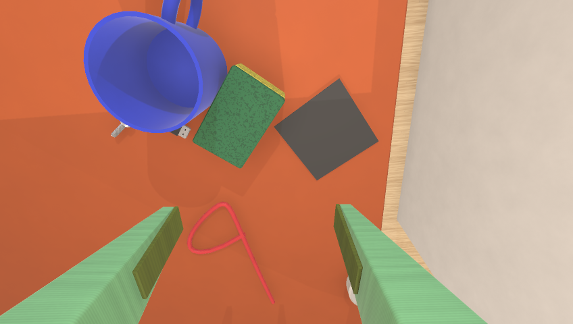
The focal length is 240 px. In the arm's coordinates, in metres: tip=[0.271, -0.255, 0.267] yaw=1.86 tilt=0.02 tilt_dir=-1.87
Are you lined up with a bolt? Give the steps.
Bolt: pixel (119, 130)
Going straight down, the gripper lands at: (274, 112)
Error right in the picture: about -0.177 m
Error up in the picture: about -0.018 m
Picture right, in the arm's axes = (cos(yaw), sin(yaw)) = (cos(1.86), sin(1.86)) = (-0.285, 0.958)
Picture up, in the arm's axes = (-sin(yaw), cos(yaw)) = (-0.958, -0.285)
Move = error right * picture right + error up * picture up = -0.177 * (-0.285, 0.958) + (-0.018) * (-0.958, -0.285) = (0.068, -0.164) m
Target = tip + move = (0.271, -0.255) + (0.068, -0.164) = (0.339, -0.419) m
Distance to move = sqrt(0.068^2 + (-0.164)^2) = 0.178 m
Lined up (within 0.02 m)? 0.178 >= 0.02, so no
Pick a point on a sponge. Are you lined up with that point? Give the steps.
Sponge: pixel (239, 115)
Going straight down, the gripper lands at: (274, 112)
Error right in the picture: about -0.032 m
Error up in the picture: about 0.007 m
Picture right, in the arm's axes = (cos(yaw), sin(yaw)) = (cos(1.86), sin(1.86)) = (-0.285, 0.958)
Picture up, in the arm's axes = (-sin(yaw), cos(yaw)) = (-0.958, -0.285)
Move = error right * picture right + error up * picture up = -0.032 * (-0.285, 0.958) + 0.007 * (-0.958, -0.285) = (0.002, -0.033) m
Target = tip + move = (0.271, -0.255) + (0.002, -0.033) = (0.273, -0.288) m
Distance to move = sqrt(0.002^2 + (-0.033)^2) = 0.033 m
Lined up (within 0.02 m)? 0.033 >= 0.02, so no
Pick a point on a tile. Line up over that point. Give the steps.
Tile: pixel (327, 130)
Going straight down, the gripper lands at: (274, 112)
Error right in the picture: about 0.061 m
Error up in the picture: about -0.020 m
Picture right, in the arm's axes = (cos(yaw), sin(yaw)) = (cos(1.86), sin(1.86)) = (-0.285, 0.958)
Picture up, in the arm's axes = (-sin(yaw), cos(yaw)) = (-0.958, -0.285)
Move = error right * picture right + error up * picture up = 0.061 * (-0.285, 0.958) + (-0.020) * (-0.958, -0.285) = (0.002, 0.064) m
Target = tip + move = (0.271, -0.255) + (0.002, 0.064) = (0.273, -0.191) m
Distance to move = sqrt(0.002^2 + 0.064^2) = 0.064 m
Lined up before the move (within 0.02 m)? 0.064 >= 0.02, so no
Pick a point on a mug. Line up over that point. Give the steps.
Mug: pixel (154, 68)
Going straight down, the gripper lands at: (274, 112)
Error right in the picture: about -0.124 m
Error up in the picture: about 0.047 m
Picture right, in the arm's axes = (cos(yaw), sin(yaw)) = (cos(1.86), sin(1.86)) = (-0.285, 0.958)
Picture up, in the arm's axes = (-sin(yaw), cos(yaw)) = (-0.958, -0.285)
Move = error right * picture right + error up * picture up = -0.124 * (-0.285, 0.958) + 0.047 * (-0.958, -0.285) = (-0.010, -0.132) m
Target = tip + move = (0.271, -0.255) + (-0.010, -0.132) = (0.261, -0.387) m
Distance to move = sqrt((-0.010)^2 + (-0.132)^2) = 0.132 m
Lined up before the move (within 0.02 m)? 0.132 >= 0.02, so no
